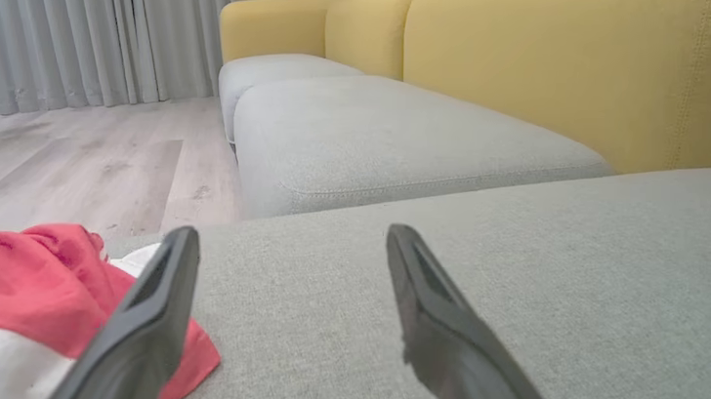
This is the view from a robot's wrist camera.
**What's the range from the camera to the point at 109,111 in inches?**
Around 123.0 inches.

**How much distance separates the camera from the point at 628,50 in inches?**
Around 32.4 inches.

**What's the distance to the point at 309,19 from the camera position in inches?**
Around 109.4 inches.

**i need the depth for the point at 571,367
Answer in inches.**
Around 10.8 inches.

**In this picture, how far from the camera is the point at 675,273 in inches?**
Around 14.4 inches.

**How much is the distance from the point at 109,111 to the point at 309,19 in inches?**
Around 60.4 inches.

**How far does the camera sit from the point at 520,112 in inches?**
Around 43.7 inches.

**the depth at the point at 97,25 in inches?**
Around 127.1 inches.

